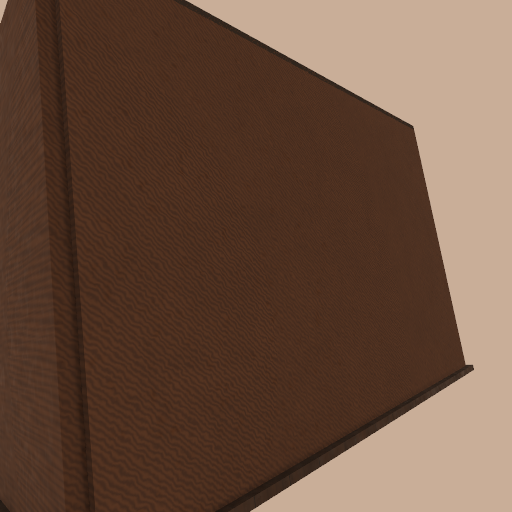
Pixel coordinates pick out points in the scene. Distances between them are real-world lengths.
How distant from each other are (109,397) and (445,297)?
3426 mm

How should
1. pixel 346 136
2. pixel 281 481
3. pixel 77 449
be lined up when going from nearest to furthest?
1. pixel 77 449
2. pixel 281 481
3. pixel 346 136

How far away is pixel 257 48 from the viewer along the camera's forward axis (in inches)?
98.92

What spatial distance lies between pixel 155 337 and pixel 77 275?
15.83 inches

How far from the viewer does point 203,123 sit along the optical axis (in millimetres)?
2038

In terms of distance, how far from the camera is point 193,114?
2.003 metres

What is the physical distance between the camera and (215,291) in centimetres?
185.9

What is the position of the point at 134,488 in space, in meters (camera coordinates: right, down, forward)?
(-0.454, 0.869, 1.413)

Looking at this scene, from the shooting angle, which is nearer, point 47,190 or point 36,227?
point 47,190

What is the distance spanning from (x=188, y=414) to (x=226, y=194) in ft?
3.626

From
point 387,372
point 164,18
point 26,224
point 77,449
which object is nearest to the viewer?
point 77,449

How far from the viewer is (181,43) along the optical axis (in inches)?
80.71

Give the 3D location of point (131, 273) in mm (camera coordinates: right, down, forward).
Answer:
(-521, 73, 1581)

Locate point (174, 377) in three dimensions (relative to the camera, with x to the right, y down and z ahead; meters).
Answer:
(-0.348, 0.519, 1.616)

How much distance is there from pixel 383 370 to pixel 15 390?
2.288 meters

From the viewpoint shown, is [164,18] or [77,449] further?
[164,18]

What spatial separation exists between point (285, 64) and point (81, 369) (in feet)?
7.779

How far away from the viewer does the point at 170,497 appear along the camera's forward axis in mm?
1498

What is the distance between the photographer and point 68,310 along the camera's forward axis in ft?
4.697

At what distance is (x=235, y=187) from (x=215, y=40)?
0.918 metres

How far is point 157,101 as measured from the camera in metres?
1.859

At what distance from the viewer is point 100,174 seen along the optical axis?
1.579 metres

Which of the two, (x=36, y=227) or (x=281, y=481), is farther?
(x=281, y=481)
